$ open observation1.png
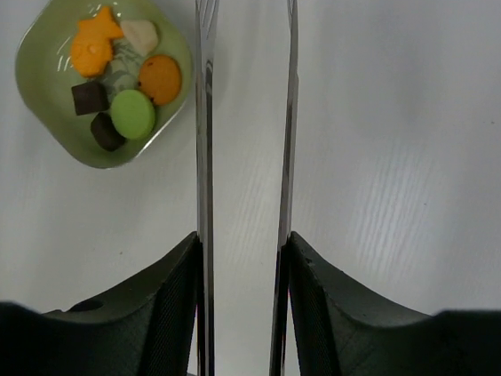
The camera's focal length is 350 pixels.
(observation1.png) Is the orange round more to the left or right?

Left

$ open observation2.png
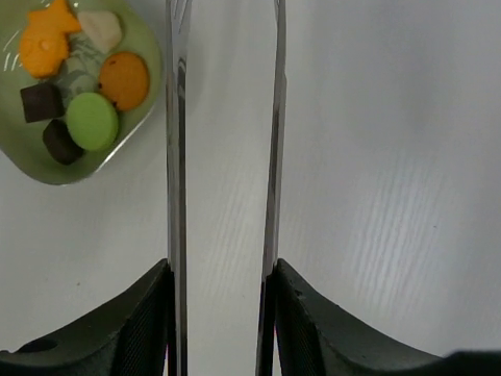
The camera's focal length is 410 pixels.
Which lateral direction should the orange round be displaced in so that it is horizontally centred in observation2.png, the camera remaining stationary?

Right

